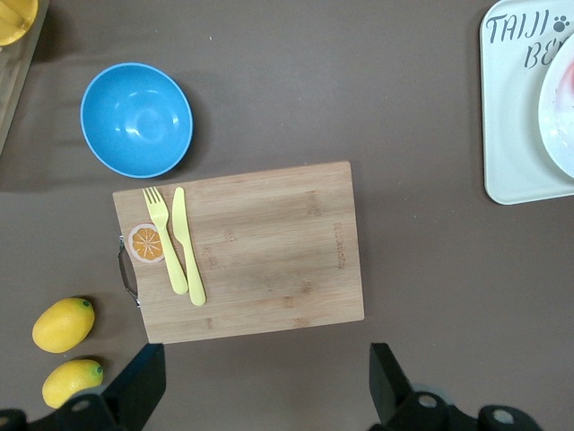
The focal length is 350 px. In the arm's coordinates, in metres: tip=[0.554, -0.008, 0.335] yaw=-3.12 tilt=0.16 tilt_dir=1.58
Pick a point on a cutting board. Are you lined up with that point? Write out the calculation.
Cutting board: pixel (273, 233)
Spot straight below the gripper: (282, 206)
Gap right in the image ≈ -0.013 m
Gap up in the image ≈ -0.038 m
Image right, in the arm's axes = (cos(yaw), sin(yaw)) = (cos(-3.12), sin(-3.12)) = (-1.000, -0.022)
Image up, in the arm's axes = (-sin(yaw), cos(yaw)) = (0.022, -1.000)
Move = gap right · image right + gap up · image up = -0.013 · (-1.000, -0.022) + (-0.038) · (0.022, -1.000) = (0.012, 0.038) m
New position = tip + move = (0.554, -0.008) + (0.012, 0.038) = (0.566, 0.030) m
Distance to move = √(0.012² + 0.038²) = 0.040 m
Lined up (within 0.02 m)? 0.040 ≥ 0.02, so no
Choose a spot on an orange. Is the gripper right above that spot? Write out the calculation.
Orange: pixel (144, 244)
Spot straight below the gripper: (282, 206)
Gap right in the image ≈ -0.195 m
Gap up in the image ≈ -0.051 m
Image right, in the arm's axes = (cos(yaw), sin(yaw)) = (cos(-3.12), sin(-3.12)) = (-1.000, -0.022)
Image up, in the arm's axes = (-sin(yaw), cos(yaw)) = (0.022, -1.000)
Move = gap right · image right + gap up · image up = -0.195 · (-1.000, -0.022) + (-0.051) · (0.022, -1.000) = (0.194, 0.055) m
New position = tip + move = (0.554, -0.008) + (0.194, 0.055) = (0.748, 0.047) m
Distance to move = √(0.194² + 0.055²) = 0.202 m
Lined up (within 0.02 m)? 0.202 ≥ 0.02, so no
